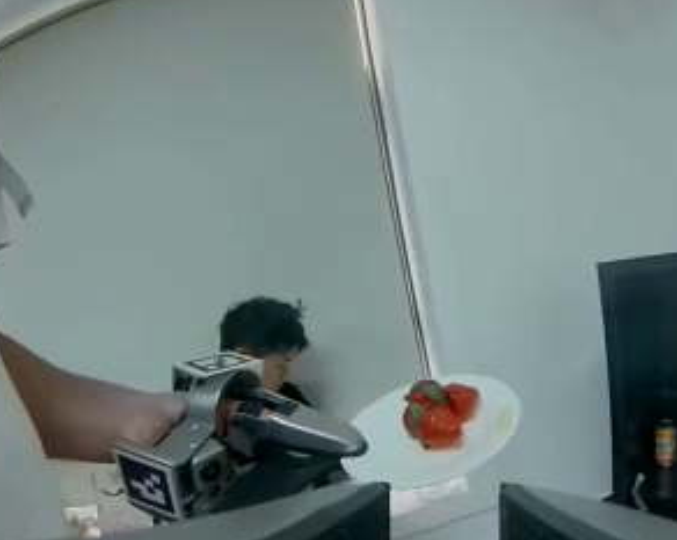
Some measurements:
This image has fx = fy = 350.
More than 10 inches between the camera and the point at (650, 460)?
Yes.
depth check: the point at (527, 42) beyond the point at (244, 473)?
Yes.
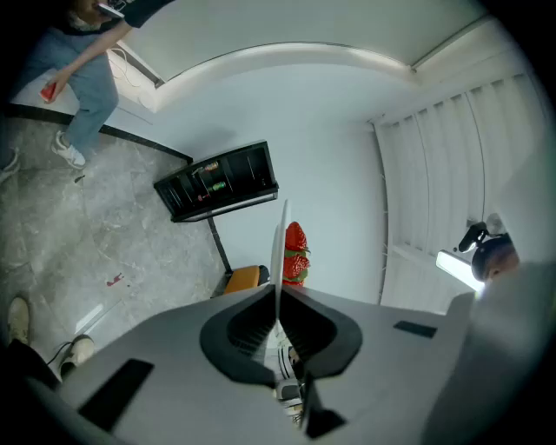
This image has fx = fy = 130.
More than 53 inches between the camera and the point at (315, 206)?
Yes.
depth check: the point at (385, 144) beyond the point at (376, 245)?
No.
